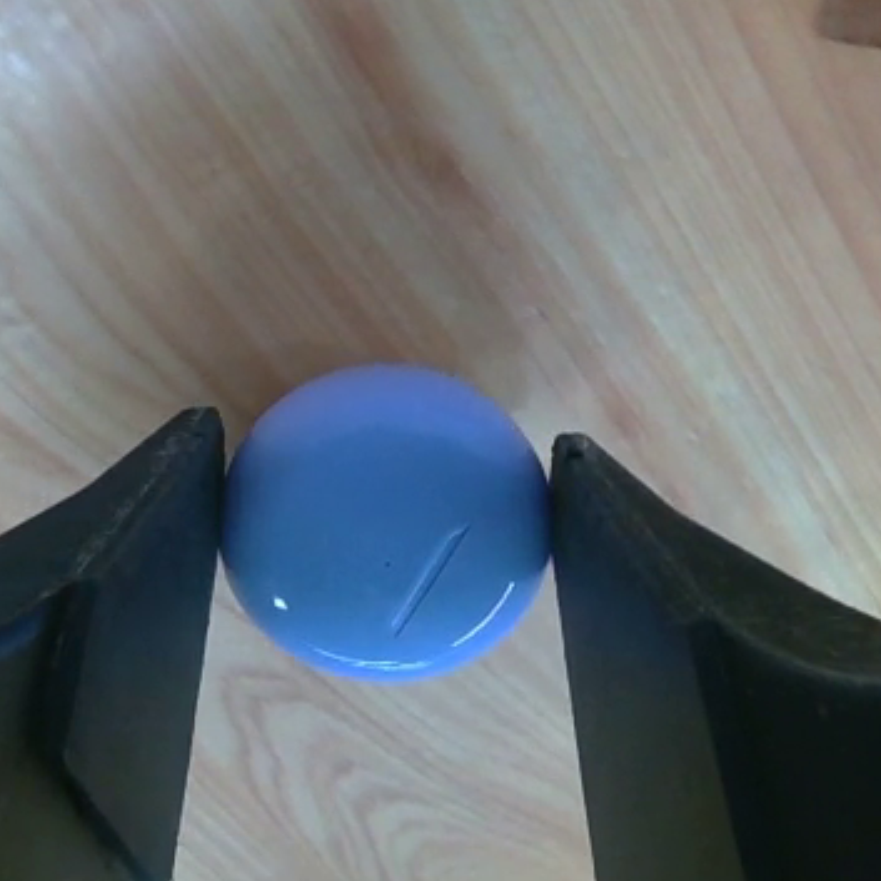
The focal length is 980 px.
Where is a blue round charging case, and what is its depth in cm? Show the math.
Location: (385, 522)
Edges: (223, 524), (547, 524)
Apparent size = 547 − 223 = 324 px
Physical size ≈ 4.7 cm
Depth = focal length × physical size / apparent size = 980 × 4.7 / 324 = 14.2 cm
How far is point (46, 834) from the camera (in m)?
0.075
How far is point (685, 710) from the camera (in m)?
0.079
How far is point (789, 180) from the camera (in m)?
0.160
